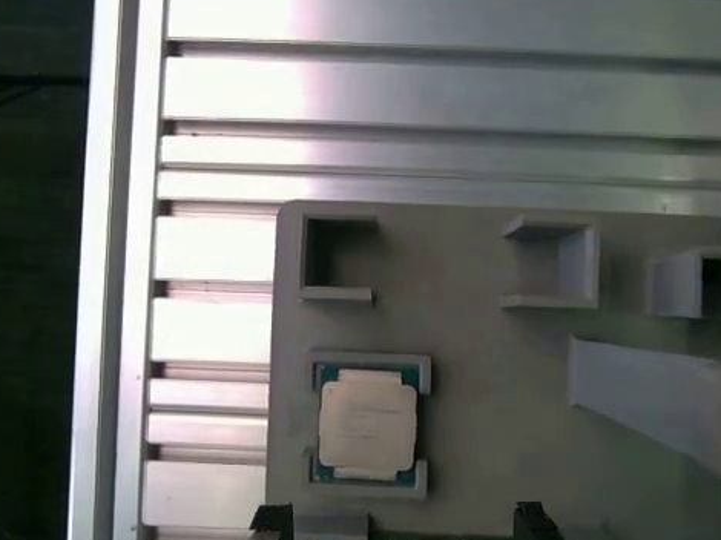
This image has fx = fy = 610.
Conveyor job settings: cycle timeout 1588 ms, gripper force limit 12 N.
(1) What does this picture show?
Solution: It shows a processor chip held in a grey fixture on a grooved metal table, seen from above by a gripper camera.
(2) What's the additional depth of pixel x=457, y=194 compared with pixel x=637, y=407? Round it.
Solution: 3 in.
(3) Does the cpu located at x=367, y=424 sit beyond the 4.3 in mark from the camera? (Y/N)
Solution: Y.
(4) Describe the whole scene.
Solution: A grey plate with raised bracket-like holders lies on a slotted metal surface, and a computer processor with a metal lid and green edges sits between two of the brackets. Other pale grey raised parts stand on the right side of the plate. Two dark gripper tips show at the bottom edge, and the area at the far left is dark.
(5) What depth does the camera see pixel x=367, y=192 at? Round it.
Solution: 12 in.
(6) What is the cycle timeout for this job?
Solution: The cycle timeout is 1588 ms.
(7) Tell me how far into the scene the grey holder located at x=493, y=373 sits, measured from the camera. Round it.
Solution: 11 in.
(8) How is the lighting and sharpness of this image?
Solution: The image is a bit soft, with bright glare on the metal at the left.
